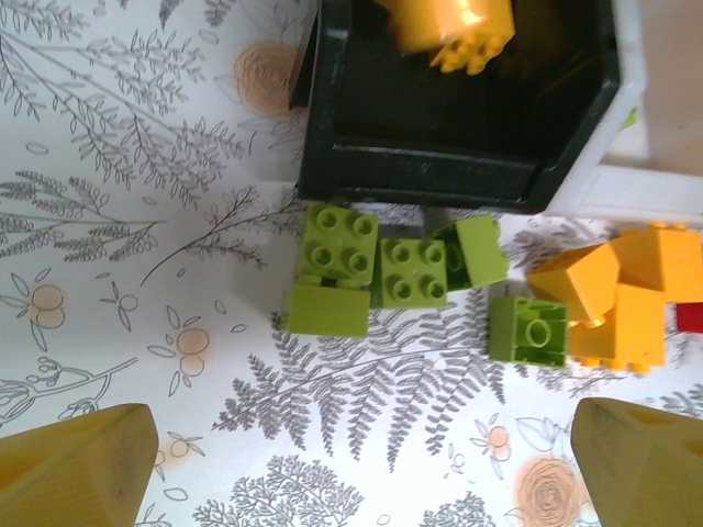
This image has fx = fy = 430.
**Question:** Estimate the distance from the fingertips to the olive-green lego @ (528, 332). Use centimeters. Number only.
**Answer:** 14.6

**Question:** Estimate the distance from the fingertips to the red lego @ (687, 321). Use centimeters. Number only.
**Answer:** 25.5

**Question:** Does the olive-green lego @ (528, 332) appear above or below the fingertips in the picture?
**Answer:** above

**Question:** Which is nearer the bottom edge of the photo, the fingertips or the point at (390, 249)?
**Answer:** the fingertips

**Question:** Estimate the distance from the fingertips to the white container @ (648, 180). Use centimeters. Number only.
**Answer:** 20.2

